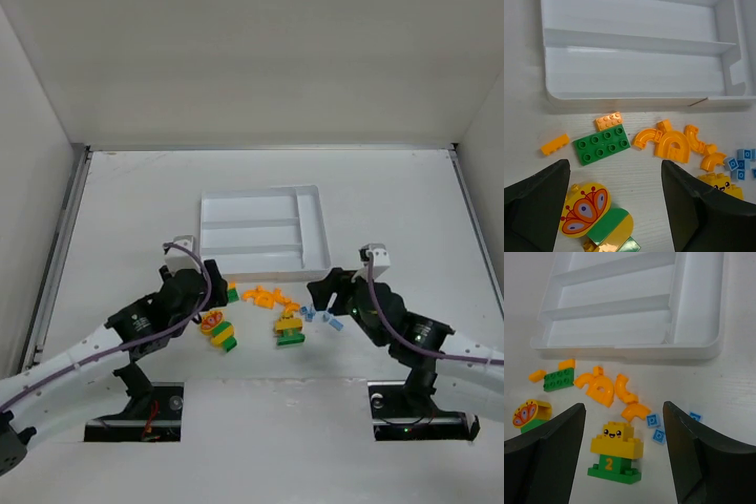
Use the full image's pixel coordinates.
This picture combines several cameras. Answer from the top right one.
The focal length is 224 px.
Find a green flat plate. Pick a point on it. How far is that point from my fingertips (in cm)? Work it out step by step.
Where the fingertips would meet: at (618, 164), depth ≈ 14.9 cm
Green flat plate: at (601, 143), depth ≈ 26.6 cm
Ahead = object depth − fingertip depth = 26.6 − 14.9 = 11.7 cm
Right of the fingertips ≈ -2.4 cm
Down from the fingertips ≈ -1.2 cm
Distance = √(ahead² + right² + down²) = √(11.7² + (-2.4)² + (-1.2)²) = 12.0 cm
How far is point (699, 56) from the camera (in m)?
0.332
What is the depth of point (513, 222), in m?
0.075
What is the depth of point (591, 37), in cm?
26.2
